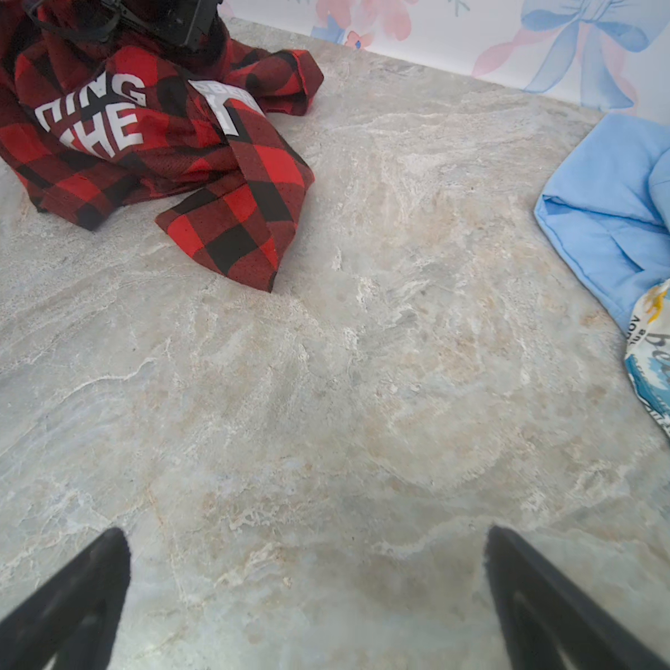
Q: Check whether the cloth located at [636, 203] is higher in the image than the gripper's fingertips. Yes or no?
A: Yes
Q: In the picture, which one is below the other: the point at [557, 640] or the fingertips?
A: The point at [557, 640]
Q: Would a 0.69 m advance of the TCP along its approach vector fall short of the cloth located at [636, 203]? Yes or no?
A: No
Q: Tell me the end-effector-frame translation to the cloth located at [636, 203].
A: 31.2 cm to the right, 3.0 cm up, 30.4 cm forward
